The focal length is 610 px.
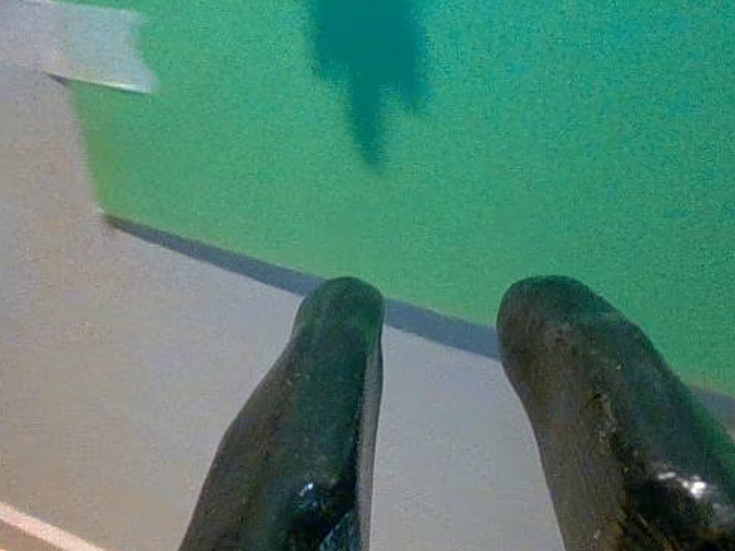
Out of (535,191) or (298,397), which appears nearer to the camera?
(298,397)

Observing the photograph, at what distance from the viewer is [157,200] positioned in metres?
0.40

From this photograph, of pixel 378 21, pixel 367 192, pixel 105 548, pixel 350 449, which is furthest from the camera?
pixel 105 548

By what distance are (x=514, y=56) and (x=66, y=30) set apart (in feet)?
0.86

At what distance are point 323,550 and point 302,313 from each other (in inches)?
1.42

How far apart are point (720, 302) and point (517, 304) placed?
8.71 inches

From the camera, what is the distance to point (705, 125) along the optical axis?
230 millimetres

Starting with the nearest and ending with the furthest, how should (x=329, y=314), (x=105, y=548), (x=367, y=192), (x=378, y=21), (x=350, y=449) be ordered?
1. (x=350, y=449)
2. (x=329, y=314)
3. (x=378, y=21)
4. (x=367, y=192)
5. (x=105, y=548)

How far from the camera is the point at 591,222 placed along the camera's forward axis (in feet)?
0.89

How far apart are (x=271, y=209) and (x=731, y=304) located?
244 millimetres

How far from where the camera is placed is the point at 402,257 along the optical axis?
330 millimetres

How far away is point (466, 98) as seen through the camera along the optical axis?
0.27 m

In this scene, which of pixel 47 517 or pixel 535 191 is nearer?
pixel 535 191

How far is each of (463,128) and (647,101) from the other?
7.9 cm

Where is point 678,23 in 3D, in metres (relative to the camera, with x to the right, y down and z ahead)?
(0.116, -0.094, 0.217)

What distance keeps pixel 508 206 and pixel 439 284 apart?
0.209ft

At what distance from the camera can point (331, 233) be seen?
34.4 centimetres

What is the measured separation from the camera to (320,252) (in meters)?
0.36

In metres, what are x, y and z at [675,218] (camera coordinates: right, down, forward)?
(0.134, -0.025, 0.254)

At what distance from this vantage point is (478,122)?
27.2 cm

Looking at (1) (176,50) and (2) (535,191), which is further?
(1) (176,50)

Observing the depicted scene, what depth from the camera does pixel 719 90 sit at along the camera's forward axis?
8.73 inches

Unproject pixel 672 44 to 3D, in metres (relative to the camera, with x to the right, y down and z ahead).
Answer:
(0.116, -0.088, 0.221)
